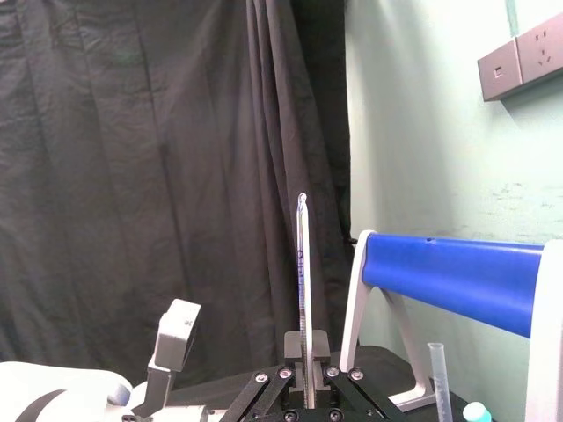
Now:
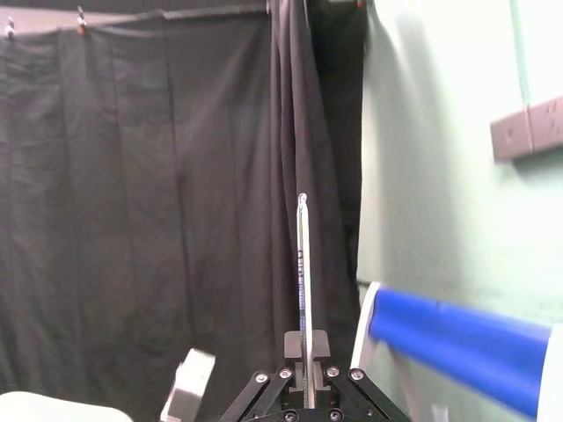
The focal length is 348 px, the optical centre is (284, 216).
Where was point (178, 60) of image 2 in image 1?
[148, 23]
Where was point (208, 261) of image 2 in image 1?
[200, 231]
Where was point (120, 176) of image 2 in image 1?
[101, 151]
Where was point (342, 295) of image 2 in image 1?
[336, 253]
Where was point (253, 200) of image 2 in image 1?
[240, 165]
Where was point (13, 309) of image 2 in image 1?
[7, 295]
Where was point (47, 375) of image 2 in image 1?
[49, 356]
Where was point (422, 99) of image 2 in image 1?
[407, 46]
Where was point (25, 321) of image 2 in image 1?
[20, 305]
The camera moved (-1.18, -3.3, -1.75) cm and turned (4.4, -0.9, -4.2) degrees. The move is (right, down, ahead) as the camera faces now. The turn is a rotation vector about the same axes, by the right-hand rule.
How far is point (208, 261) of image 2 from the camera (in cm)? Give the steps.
In image 1: (200, 231)
Lens distortion: small
Corrected for the turn = (200, 231) rotated by (-4.4, 0.9, 4.2) degrees = (203, 252)
Parallax in y = 252 − 261 = -9 px, too small to triangulate
Depth ≈ 117.6 cm
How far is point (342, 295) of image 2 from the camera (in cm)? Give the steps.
In image 1: (336, 253)
Lens distortion: small
Corrected for the turn = (336, 253) rotated by (-4.4, 0.9, 4.2) degrees = (338, 284)
Parallax in y = 284 − 295 = -11 px
Pixels from centre = 284 − 216 = 68 px
Depth = (focal length × move down − pixels from centre × move ahead) / parallax = (348 × (-3.3) − 68 × (-1.75)) / (-11) = (-1148.4 − (-119)) / (-11) = -1029.4 / (-11) = 93.6 cm
